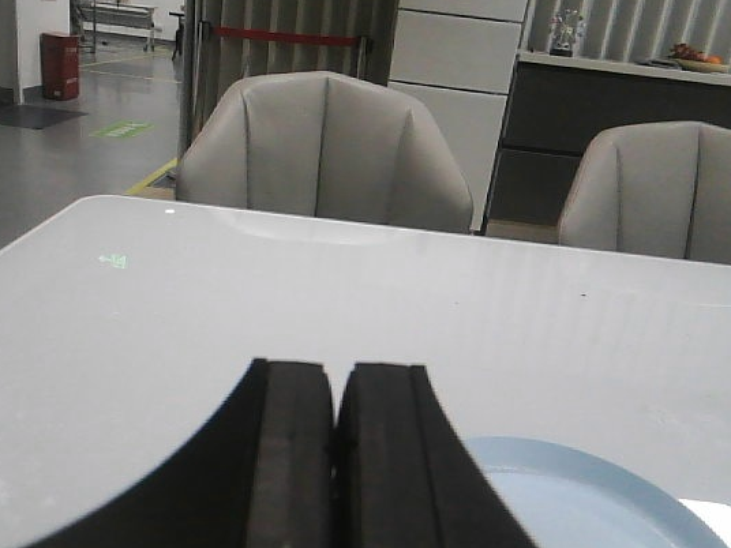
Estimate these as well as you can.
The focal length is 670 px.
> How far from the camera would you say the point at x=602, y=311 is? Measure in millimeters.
~732 millimeters
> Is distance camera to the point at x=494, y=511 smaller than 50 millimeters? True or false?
false
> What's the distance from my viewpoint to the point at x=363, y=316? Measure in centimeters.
~64.2 centimeters
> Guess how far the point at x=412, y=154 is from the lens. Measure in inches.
~45.1 inches
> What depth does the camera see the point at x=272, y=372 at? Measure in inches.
~4.3 inches
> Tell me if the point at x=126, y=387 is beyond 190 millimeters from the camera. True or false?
true
